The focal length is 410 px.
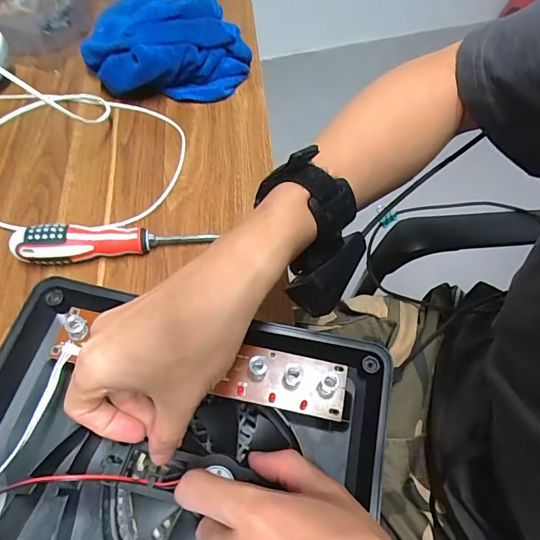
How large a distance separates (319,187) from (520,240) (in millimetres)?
397

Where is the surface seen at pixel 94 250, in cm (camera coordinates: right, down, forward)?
(-16.0, -1.8, 38.1)

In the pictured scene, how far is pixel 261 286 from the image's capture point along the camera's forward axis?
22.5 centimetres

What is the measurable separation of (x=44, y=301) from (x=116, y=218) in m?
0.128

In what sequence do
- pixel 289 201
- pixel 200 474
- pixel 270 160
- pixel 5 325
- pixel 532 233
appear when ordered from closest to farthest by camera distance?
pixel 200 474 → pixel 289 201 → pixel 5 325 → pixel 270 160 → pixel 532 233

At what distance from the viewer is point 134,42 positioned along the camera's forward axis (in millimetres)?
464

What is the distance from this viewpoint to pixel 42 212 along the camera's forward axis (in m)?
0.427

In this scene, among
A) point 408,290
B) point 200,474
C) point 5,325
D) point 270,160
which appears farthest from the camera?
point 408,290

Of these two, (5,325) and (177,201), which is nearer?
(5,325)

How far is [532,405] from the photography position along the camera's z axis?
1.042 ft

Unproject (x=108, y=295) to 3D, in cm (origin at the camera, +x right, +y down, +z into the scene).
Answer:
(-12.4, 2.0, 31.9)

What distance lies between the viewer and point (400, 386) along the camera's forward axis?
19.30 inches

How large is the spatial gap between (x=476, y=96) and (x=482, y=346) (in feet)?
0.925

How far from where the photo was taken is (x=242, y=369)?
11.68 inches

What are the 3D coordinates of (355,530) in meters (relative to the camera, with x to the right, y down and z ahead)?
(0.042, 0.126, 0.200)

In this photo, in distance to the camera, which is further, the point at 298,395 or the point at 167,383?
the point at 298,395

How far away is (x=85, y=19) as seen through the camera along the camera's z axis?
0.608 m

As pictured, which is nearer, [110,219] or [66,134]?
[110,219]

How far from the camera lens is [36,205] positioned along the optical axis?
0.431m

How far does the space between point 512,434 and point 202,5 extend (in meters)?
0.561

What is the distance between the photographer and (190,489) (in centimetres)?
21.0

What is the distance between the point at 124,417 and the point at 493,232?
19.20 inches

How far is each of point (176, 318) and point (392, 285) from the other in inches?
17.36
